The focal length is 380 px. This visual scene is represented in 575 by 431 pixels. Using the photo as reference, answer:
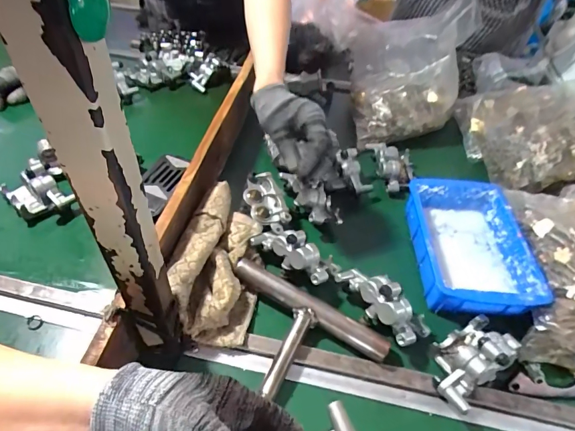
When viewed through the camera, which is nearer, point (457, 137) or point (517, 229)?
point (517, 229)

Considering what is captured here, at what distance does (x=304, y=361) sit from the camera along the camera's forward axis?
1.493ft

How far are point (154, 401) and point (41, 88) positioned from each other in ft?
0.611

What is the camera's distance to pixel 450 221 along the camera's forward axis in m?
0.605

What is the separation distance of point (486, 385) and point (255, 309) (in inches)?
10.99

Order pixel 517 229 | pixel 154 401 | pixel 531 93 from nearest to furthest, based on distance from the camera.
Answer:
pixel 154 401, pixel 517 229, pixel 531 93

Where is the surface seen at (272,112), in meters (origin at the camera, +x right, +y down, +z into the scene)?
(-0.020, -0.133, 0.488)

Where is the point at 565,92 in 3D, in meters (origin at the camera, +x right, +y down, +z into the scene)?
(0.504, -0.225, 0.714)

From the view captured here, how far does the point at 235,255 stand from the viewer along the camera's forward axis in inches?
19.97

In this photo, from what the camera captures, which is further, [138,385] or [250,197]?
[250,197]

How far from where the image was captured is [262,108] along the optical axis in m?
0.495

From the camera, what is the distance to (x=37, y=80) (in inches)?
7.31

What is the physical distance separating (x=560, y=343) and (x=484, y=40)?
2.723ft

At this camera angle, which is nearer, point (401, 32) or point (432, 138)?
point (401, 32)

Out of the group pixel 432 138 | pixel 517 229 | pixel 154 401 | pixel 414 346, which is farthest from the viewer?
pixel 432 138

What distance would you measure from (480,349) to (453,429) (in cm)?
9.2

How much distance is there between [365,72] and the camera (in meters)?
0.765

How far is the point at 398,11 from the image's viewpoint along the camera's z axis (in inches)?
40.21

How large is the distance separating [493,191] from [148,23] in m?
1.004

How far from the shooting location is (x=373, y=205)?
64.9 cm

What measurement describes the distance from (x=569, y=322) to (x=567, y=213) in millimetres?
171

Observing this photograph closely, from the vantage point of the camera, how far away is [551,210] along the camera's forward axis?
55.8 cm

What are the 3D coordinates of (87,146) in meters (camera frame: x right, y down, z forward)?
(-0.116, -0.040, 0.214)
